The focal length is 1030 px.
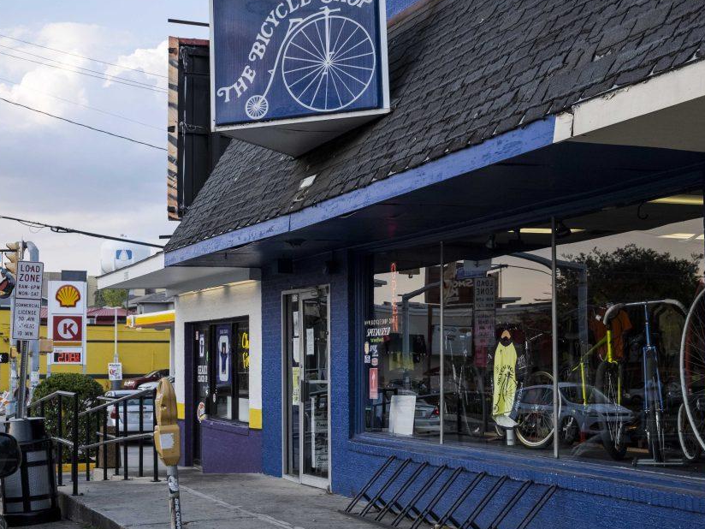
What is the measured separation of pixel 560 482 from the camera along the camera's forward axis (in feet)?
25.9

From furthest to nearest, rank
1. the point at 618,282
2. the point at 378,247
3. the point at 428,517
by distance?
1. the point at 378,247
2. the point at 428,517
3. the point at 618,282

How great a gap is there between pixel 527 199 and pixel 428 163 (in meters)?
1.14

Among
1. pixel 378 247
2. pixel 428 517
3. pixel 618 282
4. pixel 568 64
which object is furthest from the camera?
pixel 378 247

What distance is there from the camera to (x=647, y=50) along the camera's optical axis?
570 centimetres

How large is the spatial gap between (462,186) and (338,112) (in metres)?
2.44

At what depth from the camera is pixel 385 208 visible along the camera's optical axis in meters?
8.75

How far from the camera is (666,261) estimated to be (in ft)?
24.1

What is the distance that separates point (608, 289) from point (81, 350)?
11.0m

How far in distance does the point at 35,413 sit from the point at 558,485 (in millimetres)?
10351

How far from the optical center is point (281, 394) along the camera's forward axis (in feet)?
43.9

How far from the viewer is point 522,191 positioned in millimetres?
7942

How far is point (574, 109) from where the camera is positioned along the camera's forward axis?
589 centimetres

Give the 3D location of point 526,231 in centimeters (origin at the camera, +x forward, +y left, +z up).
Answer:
(884, -149, 28)

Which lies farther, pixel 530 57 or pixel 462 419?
pixel 462 419

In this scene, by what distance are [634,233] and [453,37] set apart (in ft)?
8.54

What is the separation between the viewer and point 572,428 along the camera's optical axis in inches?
325

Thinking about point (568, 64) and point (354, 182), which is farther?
point (354, 182)

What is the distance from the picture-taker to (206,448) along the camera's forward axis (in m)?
16.6

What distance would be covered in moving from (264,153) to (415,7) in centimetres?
304

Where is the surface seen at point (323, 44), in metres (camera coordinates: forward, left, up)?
(10.02, 0.28, 2.13)

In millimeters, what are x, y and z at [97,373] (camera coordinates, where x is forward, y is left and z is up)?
(51555, 12601, -5401)
